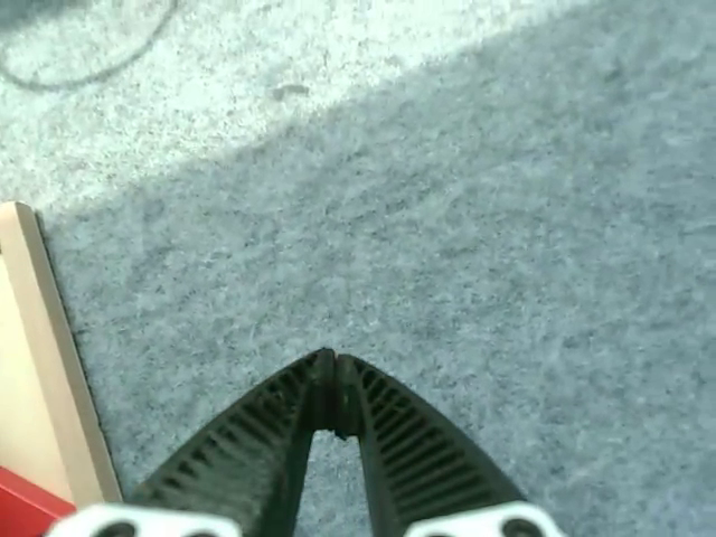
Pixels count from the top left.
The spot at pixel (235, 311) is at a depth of 0.17 metres.
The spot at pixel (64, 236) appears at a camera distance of 0.18 metres.
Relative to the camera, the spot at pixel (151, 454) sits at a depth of 0.17 metres.
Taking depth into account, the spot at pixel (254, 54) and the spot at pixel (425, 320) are 0.11 metres apart.
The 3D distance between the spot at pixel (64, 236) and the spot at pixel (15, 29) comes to 0.09 metres.
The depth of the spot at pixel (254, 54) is 0.18 metres.
